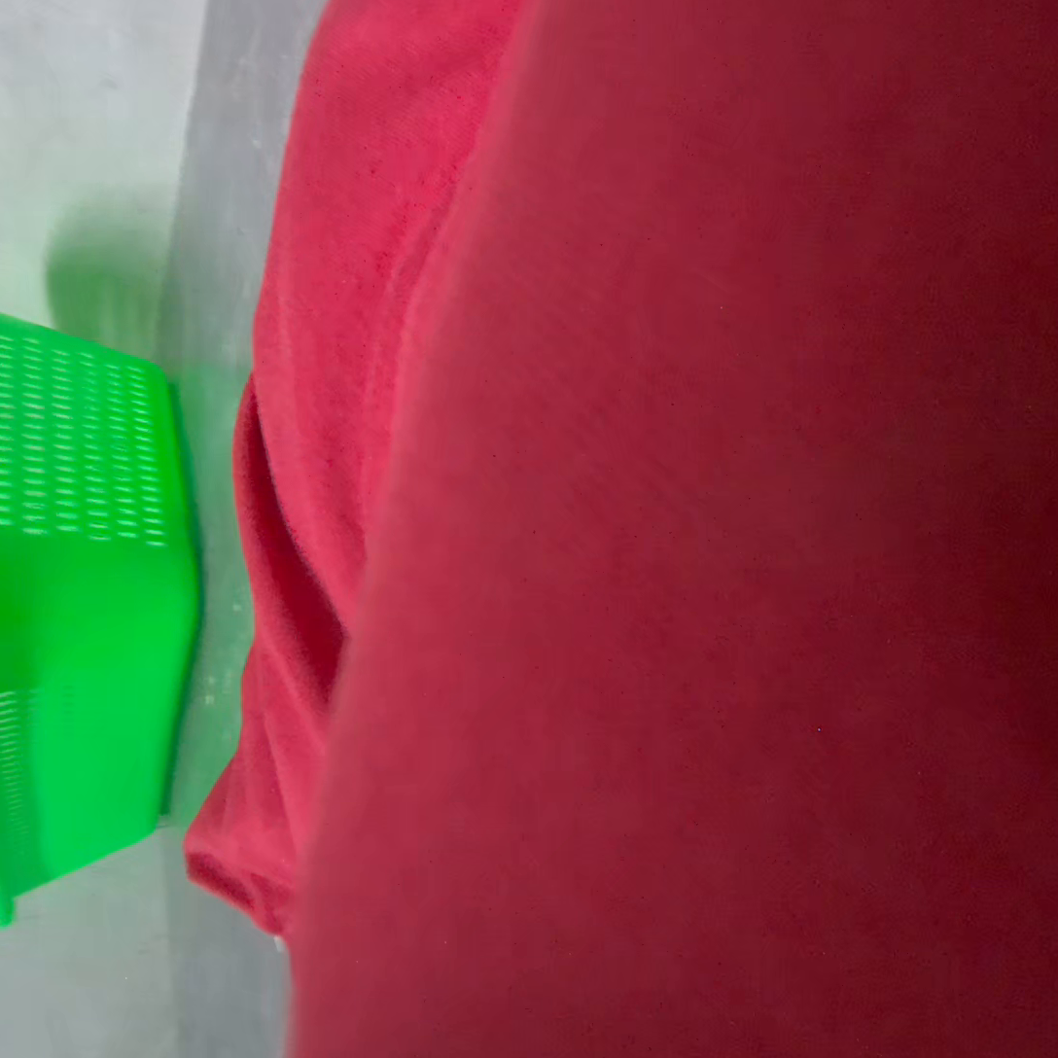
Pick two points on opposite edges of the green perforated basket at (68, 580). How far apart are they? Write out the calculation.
Actual span ≈ 33.9 cm
Edges: (55, 331), (82, 865)
Span in pixels = sqrt((82 - 55)^2 + (865 - 331)^2) = 535 px
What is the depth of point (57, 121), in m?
0.37
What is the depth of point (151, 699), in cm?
37.3
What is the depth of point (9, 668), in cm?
28.9
